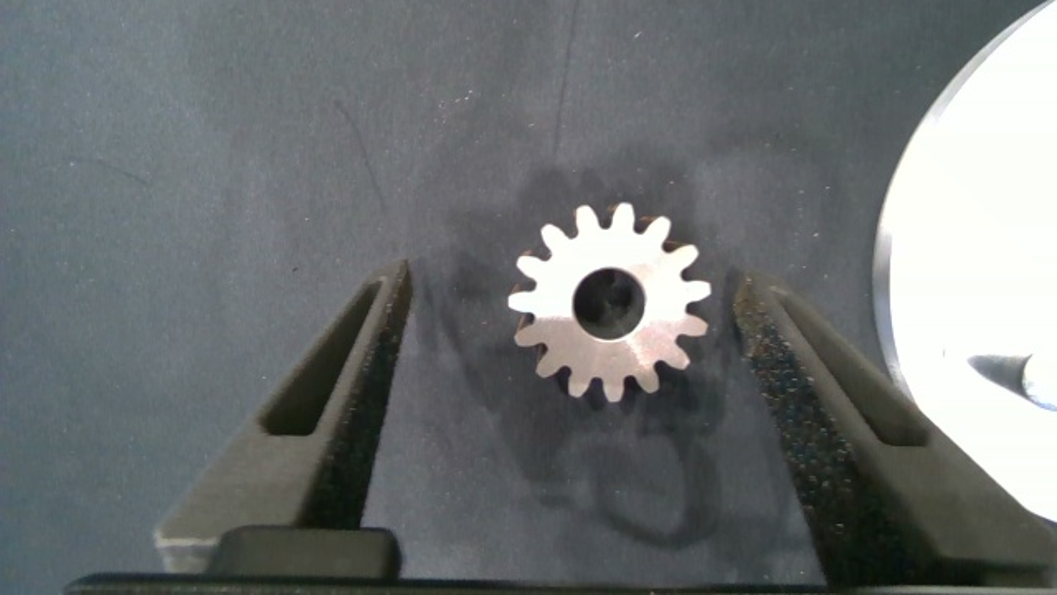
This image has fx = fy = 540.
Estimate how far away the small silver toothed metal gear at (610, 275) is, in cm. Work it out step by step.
Real size ≈ 3.8 cm
Endpoints: (601, 381), (617, 207)
Size in pixels = √((617 − 601)² + (381 − 207)²) = 175 px
Distance = focal length × real size / size in pixels = 540 × 3.8 / 175 = 11.7 cm
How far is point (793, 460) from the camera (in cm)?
9.5
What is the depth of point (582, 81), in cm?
12.8
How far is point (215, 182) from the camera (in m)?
0.135
